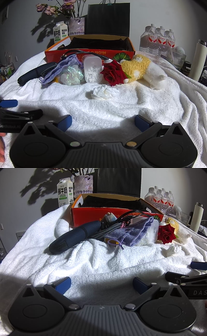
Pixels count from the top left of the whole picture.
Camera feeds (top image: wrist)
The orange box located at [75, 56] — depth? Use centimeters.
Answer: 17.4 centimeters
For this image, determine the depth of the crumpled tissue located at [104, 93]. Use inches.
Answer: 6.6 inches
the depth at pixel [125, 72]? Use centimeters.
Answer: 22.0 centimeters
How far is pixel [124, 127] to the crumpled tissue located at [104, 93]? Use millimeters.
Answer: 67 millimeters
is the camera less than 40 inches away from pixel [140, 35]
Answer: yes
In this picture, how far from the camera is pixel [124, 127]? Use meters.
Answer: 0.134 meters
